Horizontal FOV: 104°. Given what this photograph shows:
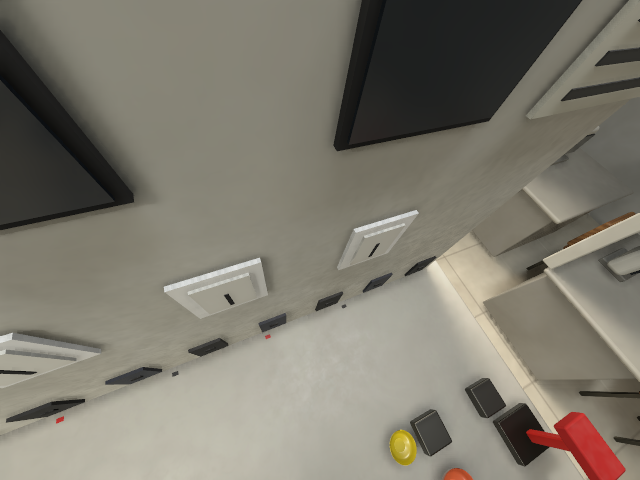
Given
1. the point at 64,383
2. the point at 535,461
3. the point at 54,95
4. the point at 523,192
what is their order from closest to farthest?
the point at 54,95 < the point at 64,383 < the point at 535,461 < the point at 523,192

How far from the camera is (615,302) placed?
1.597 m

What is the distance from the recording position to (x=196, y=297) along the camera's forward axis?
1.674ft

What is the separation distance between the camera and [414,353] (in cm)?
120.1

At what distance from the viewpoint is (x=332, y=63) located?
0.785 ft

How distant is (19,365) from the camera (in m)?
0.459

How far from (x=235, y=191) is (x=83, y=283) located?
27.3cm

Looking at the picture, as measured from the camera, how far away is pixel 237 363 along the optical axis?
109.3cm

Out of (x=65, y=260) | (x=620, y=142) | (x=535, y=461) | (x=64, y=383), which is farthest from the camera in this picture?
(x=620, y=142)

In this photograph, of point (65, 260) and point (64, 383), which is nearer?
point (65, 260)

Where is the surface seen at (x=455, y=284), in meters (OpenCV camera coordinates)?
(1.300, 0.427, 2.384)

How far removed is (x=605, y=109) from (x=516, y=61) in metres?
0.494

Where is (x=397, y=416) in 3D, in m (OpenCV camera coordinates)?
(0.332, 0.756, 1.064)

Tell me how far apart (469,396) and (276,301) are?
1.006 metres

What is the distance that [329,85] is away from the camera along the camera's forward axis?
10.12 inches

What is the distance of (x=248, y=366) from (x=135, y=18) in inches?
46.43

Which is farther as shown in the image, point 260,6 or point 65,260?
point 65,260

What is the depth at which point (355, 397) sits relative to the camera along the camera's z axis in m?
1.081

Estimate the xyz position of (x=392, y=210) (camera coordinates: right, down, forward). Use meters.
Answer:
(0.169, -0.069, 0.579)

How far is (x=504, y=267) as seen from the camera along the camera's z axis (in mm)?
2548

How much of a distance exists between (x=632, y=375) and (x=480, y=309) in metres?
0.921

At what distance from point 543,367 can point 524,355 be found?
0.134m

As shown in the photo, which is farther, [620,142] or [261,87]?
[620,142]
